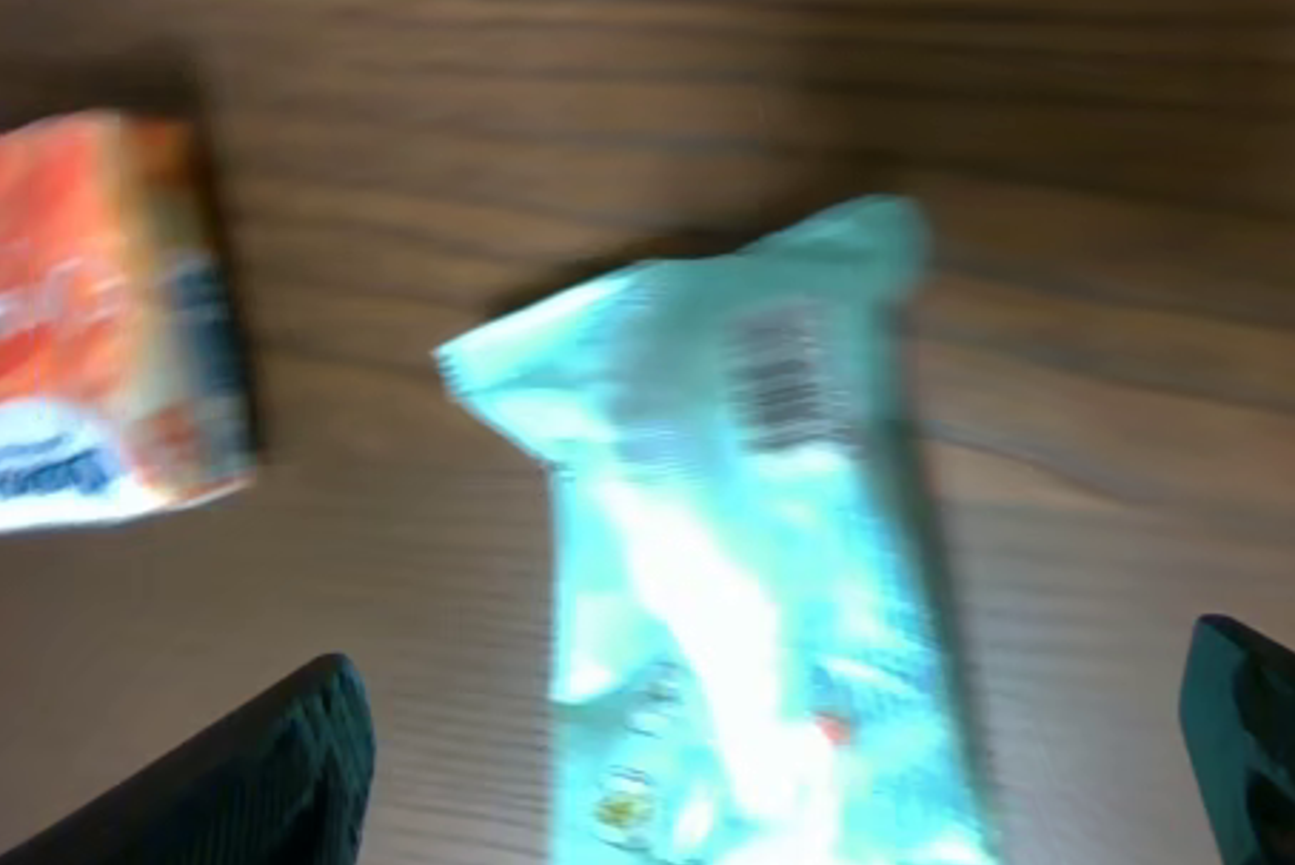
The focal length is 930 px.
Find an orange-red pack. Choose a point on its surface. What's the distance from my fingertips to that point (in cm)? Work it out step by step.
Where the fingertips would meet: at (748, 722), depth: about 9.5 cm
Orange-red pack: at (32, 229), depth: about 16.0 cm
Forward = object depth - fingertip depth = 16.0 - 9.5 = 6.5 cm
Right of the fingertips: about -12.5 cm
Down from the fingertips: about -6.1 cm
Straight-line distance = sqrt(forward^2 + right^2 + down^2) = sqrt(6.5^2 + (-12.5)^2 + (-6.1)^2) = 15.4 cm
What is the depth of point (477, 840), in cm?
19.0
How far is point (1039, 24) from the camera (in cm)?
15.7
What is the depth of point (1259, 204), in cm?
15.4
